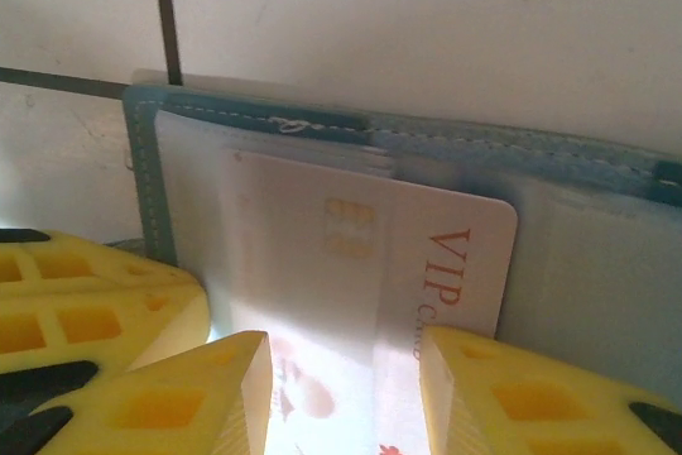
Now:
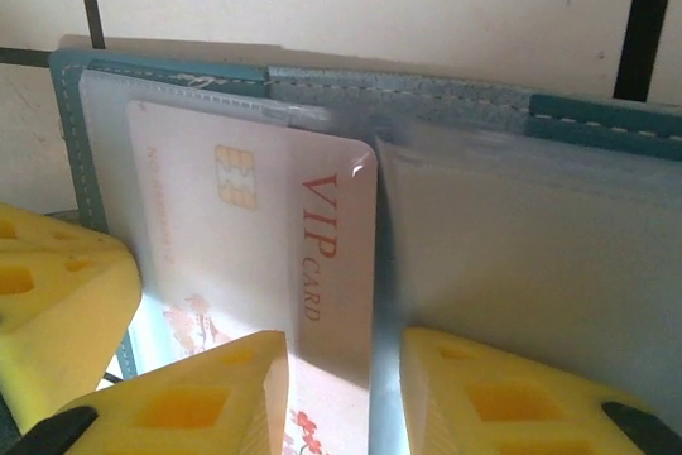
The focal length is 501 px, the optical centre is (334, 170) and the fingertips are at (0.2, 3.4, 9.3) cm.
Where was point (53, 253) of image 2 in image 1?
[132, 291]
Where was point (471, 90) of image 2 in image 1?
[589, 149]
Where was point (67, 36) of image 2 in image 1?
[141, 70]
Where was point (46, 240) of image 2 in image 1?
[121, 277]
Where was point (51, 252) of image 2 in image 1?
[129, 289]
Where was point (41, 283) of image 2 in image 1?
[128, 326]
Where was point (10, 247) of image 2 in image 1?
[90, 285]
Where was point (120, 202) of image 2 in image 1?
[196, 239]
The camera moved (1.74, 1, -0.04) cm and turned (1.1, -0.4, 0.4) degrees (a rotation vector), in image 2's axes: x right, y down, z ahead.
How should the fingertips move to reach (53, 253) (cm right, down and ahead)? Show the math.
Same point in image 1: (132, 291)
Lens distortion: small
Corrected for the turn = (132, 291) rotated by (-1.1, 0.4, -0.4) degrees = (136, 302)
Parallax in x = 136 - 53 = 83 px
Pixels from centre = 136 - 334 = -198 px
Depth = (focal length · move right - pixels from centre · move ahead) / parallax = (501 · 1.74 - (-198) · (-0.04)) / 83 = (871.74 - 7.92) / 83 = 863.82 / 83 = 10.4 cm
Right of the camera = (x - centre x) · depth / focal length = (53 - 334) · 10.4 / 501 = -5.8 cm
Down from the camera = (y - centre y) · depth / focal length = (253 - 170) · 10.4 / 501 = 1.7 cm
Offset = (right, down, depth) - fingertips = (-5.8, 1.7, 10.4) - (0.2, 3.4, 9.3) = (-6.0, -1.7, 1.1) cm
Between the fingers? no
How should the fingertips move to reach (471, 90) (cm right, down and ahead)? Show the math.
Same point in image 1: (589, 149)
Lens distortion: small
Corrected for the turn = (589, 149) rotated by (-1.1, 0.4, -0.4) degrees = (593, 157)
Parallax in x = 593 - 471 = 122 px
Pixels from centre = 593 - 334 = 259 px
Depth = (focal length · move right - pixels from centre · move ahead) / parallax = (501 · 1.74 - 259 · (-0.04)) / 122 = (871.74 - (-10.36)) / 122 = 882.1 / 122 = 7.2 cm
Right of the camera = (x - centre x) · depth / focal length = (471 - 334) · 7.2 / 501 = 2.0 cm
Down from the camera = (y - centre y) · depth / focal length = (90 - 170) · 7.2 / 501 = -1.1 cm
Offset = (right, down, depth) - fingertips = (2.0, -1.1, 7.2) - (0.2, 3.4, 9.3) = (1.8, -4.5, -2.1) cm
Between the fingers? no
